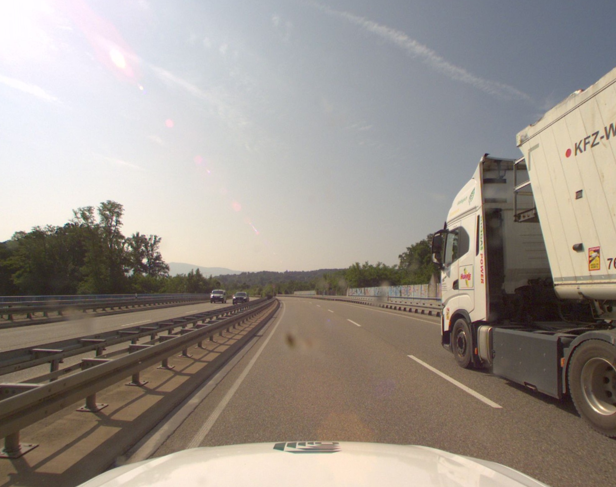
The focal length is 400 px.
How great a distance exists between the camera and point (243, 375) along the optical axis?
715 centimetres

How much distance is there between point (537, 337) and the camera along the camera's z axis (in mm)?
5392

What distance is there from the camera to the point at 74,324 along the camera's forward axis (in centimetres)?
1935

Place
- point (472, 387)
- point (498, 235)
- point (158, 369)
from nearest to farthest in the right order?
1. point (472, 387)
2. point (498, 235)
3. point (158, 369)

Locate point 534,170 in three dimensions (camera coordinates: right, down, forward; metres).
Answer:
(3.67, -1.13, 6.74)

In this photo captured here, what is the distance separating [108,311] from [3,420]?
88.6 feet

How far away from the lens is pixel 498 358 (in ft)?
20.9

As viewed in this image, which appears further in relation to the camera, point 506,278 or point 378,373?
point 378,373

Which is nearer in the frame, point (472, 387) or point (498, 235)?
point (472, 387)

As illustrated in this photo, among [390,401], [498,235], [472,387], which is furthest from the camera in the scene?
[498,235]

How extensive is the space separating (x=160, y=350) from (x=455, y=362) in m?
5.94

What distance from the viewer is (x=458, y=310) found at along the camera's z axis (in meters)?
8.27

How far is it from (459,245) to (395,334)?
20.9ft

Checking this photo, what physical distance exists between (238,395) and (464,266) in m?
4.94

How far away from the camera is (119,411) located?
183 inches

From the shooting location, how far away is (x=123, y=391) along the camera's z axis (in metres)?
5.47

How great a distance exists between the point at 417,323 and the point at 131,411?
621 inches

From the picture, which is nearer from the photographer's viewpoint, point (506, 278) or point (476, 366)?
point (506, 278)

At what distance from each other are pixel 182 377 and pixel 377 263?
65118 mm

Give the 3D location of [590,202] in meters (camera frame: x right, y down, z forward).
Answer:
(3.09, -0.42, 4.52)

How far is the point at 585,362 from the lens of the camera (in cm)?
446

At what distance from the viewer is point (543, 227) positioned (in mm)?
6570

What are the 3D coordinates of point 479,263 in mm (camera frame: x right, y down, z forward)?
(3054, 374, 7200)
